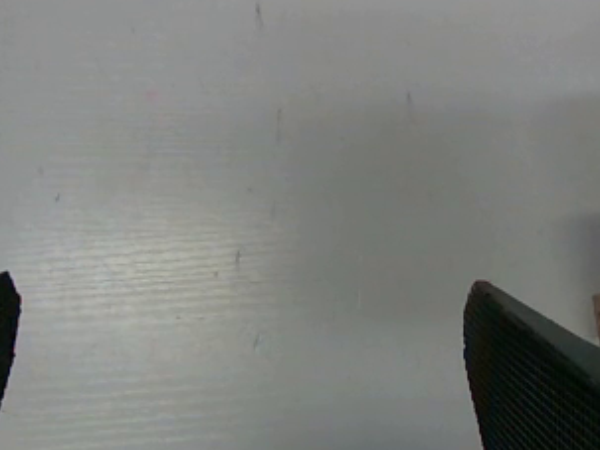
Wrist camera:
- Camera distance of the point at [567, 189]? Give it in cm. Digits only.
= 37.7
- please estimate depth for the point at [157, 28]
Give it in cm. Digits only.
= 37.9
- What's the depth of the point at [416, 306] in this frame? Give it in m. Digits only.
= 0.363
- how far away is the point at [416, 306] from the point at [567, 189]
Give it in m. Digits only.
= 0.093
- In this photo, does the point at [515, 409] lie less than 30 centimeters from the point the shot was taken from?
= Yes.
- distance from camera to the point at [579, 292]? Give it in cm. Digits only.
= 36.9
